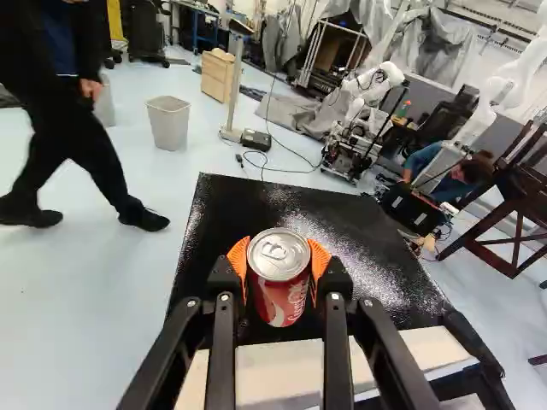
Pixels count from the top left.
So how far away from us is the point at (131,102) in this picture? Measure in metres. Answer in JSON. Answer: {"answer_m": 2.354}
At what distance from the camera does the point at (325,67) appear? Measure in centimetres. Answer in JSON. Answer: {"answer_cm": 454.6}
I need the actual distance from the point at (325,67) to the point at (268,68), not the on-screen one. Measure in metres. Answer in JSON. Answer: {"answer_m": 2.877}
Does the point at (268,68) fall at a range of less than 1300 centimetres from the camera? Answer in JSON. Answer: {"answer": true}
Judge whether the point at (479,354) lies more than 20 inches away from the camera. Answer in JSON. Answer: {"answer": false}
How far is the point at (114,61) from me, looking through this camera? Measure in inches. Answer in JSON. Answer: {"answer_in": 117.1}
